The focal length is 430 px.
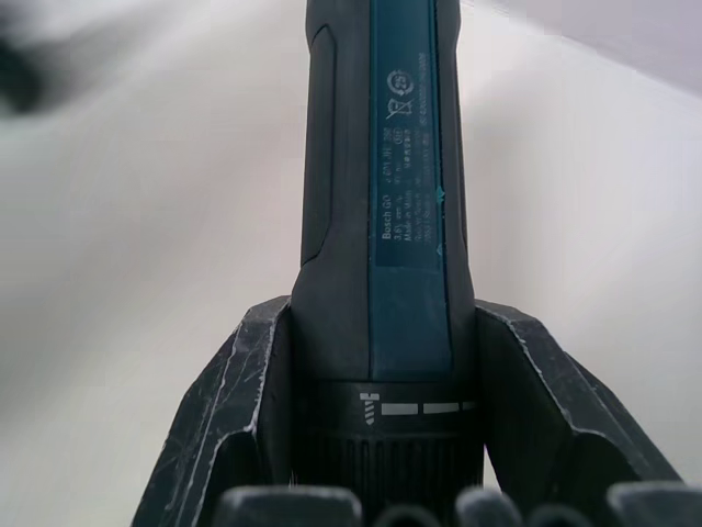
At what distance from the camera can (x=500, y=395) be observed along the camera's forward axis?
0.073 m

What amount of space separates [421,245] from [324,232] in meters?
0.018

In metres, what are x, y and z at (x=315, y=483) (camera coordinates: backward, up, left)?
(-0.073, -0.038, 0.006)

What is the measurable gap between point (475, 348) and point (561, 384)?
0.019 m

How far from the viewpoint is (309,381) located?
0.077 m

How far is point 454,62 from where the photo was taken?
0.304 ft

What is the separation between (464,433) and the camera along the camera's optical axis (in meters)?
0.073

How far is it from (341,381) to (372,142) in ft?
0.145

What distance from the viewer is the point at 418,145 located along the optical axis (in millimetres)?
82

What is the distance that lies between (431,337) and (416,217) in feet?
0.071

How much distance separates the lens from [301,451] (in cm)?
7.6

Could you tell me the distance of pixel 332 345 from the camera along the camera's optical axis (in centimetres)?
7.5

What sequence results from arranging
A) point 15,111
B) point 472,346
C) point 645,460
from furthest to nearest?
point 15,111
point 472,346
point 645,460

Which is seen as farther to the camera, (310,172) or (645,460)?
(310,172)

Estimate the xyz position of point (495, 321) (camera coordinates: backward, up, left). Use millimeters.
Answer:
(-75, -10, -25)

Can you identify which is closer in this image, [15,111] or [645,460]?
[645,460]

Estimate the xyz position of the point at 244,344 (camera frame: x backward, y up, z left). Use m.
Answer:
(-0.069, -0.013, 0.017)

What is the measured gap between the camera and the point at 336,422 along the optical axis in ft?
0.238

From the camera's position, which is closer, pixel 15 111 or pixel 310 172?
pixel 310 172

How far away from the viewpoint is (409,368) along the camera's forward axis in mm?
72

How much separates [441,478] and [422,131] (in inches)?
2.45

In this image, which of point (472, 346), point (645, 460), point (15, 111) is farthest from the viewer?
point (15, 111)
